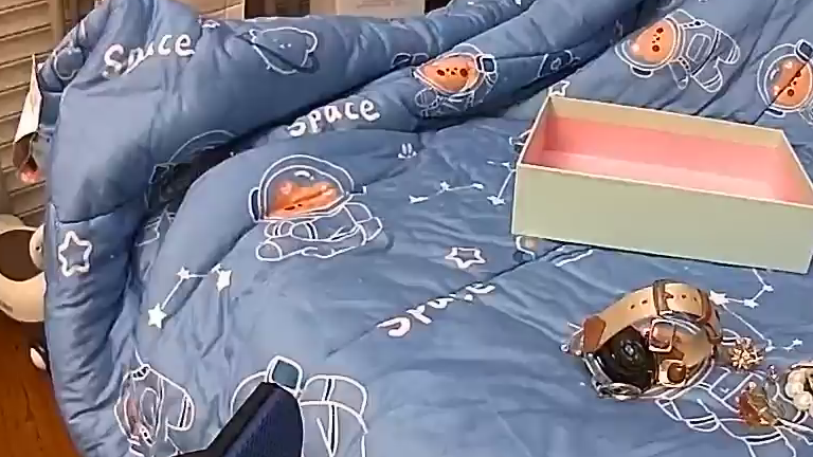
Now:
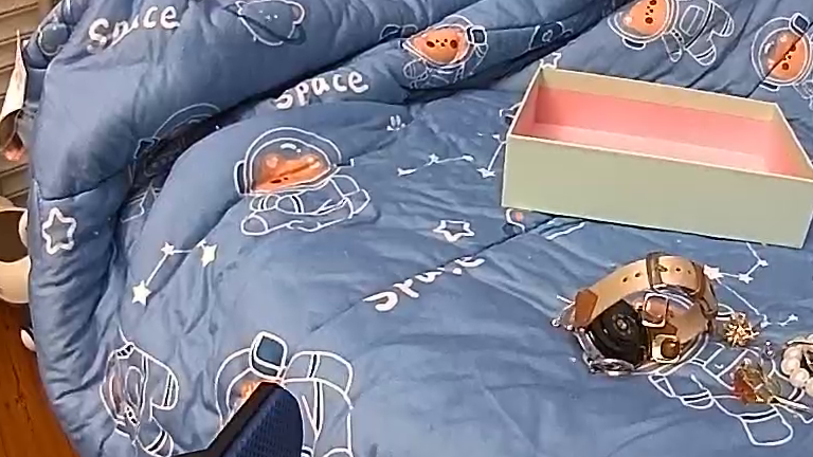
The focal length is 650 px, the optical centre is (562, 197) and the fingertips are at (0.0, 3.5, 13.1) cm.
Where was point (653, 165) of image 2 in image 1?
[661, 193]
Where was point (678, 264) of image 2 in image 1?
[683, 292]
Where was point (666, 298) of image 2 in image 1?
[673, 324]
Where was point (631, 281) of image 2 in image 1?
[638, 308]
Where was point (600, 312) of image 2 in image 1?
[608, 338]
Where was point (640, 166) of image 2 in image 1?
[648, 194]
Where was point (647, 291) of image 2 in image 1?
[654, 317]
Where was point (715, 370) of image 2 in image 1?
[720, 394]
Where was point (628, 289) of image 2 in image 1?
[635, 315]
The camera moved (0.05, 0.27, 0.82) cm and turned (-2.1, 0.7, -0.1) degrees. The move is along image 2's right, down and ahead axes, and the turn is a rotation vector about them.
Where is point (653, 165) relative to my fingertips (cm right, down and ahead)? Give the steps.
In image 1: (661, 193)
Lens distortion: small
Without the rotation = (661, 193) rotated by (2.1, -0.7, 0.1) degrees = (653, 169)
Disparity in y = 169 − 165 = 4 px, too small to triangulate
Depth by eye ≈ 38.9 cm
Right of the camera = (x − centre x) × depth ÷ focal length = (653 − 562) × 38.9 ÷ 650 = 5.4 cm
Down from the camera = (y − centre y) × depth ÷ focal length = (165 − 197) × 38.9 ÷ 650 = -1.9 cm
Offset = (right, down, depth) − fingertips = (5.4, -1.9, 38.9) − (0.0, 3.5, 13.1) = (5.4, -5.4, 25.8) cm
Would the fingertips close on that exact spot? no
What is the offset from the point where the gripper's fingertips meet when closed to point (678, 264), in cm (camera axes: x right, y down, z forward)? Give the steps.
In image 1: (683, 292)
Lens distortion: small
Without the rotation = (683, 292) rotated by (2.1, -0.7, 0.1) degrees = (674, 268)
Disparity in x = 674 − 678 = -4 px, too small to triangulate
Depth by eye ≈ 27.9 cm
Right of the camera = (x − centre x) × depth ÷ focal length = (678 − 562) × 27.9 ÷ 650 = 5.0 cm
Down from the camera = (y − centre y) × depth ÷ focal length = (264 − 197) × 27.9 ÷ 650 = 2.9 cm
Offset = (right, down, depth) − fingertips = (5.0, 2.9, 27.9) − (0.0, 3.5, 13.1) = (5.0, -0.6, 14.8) cm
Would the fingertips close on that exact spot? no
